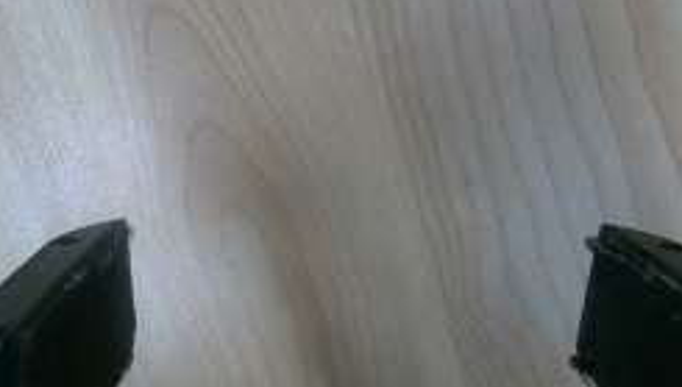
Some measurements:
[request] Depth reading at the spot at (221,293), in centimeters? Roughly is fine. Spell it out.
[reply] Fifteen centimetres
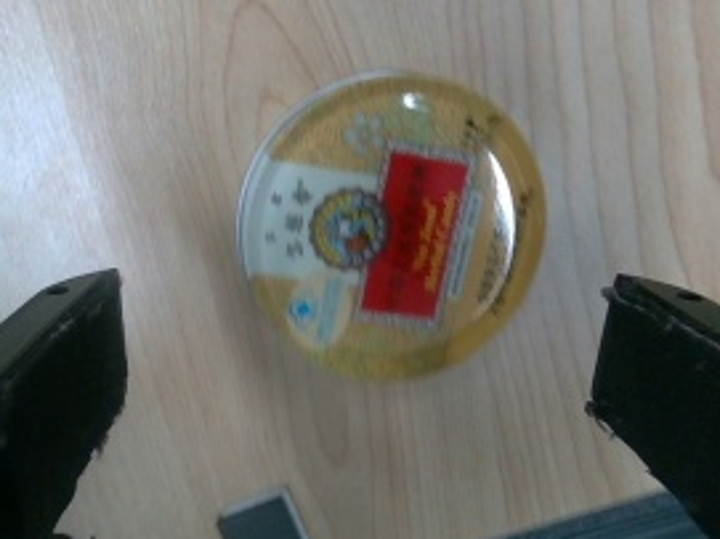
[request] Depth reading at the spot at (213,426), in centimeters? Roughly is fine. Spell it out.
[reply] Sixteen centimetres
